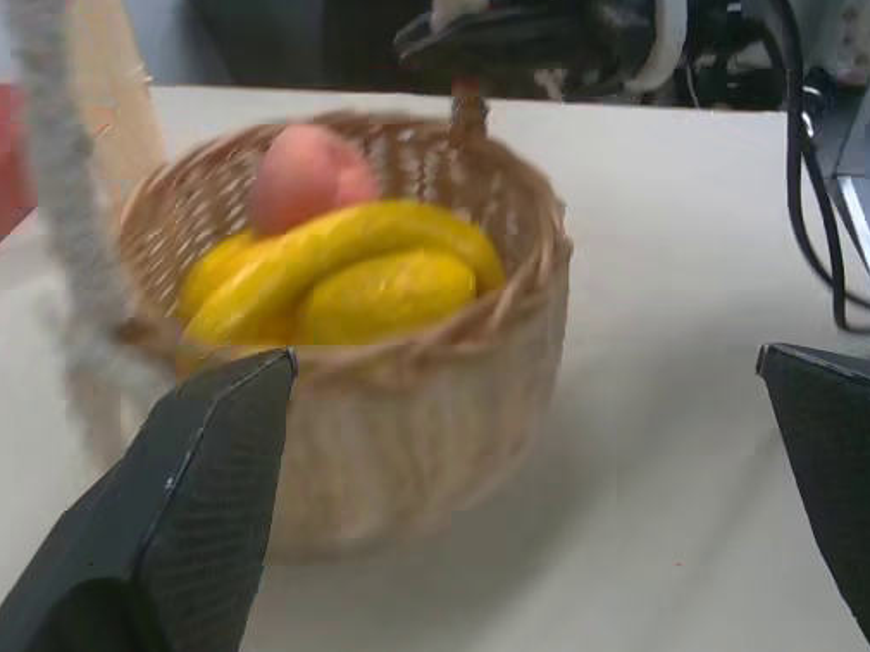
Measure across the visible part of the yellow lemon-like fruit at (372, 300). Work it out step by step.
Physical span ≈ 7.5 cm
Edges: (295, 323), (472, 272)
Span in pixels = sqrt((472 - 295)^2 + (323 - 272)^2) = 184 px
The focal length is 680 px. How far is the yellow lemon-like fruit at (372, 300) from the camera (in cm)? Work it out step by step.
Distance = focal length * physical span / span in pixels = 680 * 7.5 / 184 = 27.7 cm
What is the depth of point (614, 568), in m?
0.28
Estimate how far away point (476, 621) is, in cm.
25.8
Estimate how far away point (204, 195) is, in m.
0.34
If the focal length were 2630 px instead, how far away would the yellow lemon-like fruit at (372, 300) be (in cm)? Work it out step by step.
Distance = focal length * physical span / span in pixels = 2630 * 7.5 / 184 = 107.2 cm
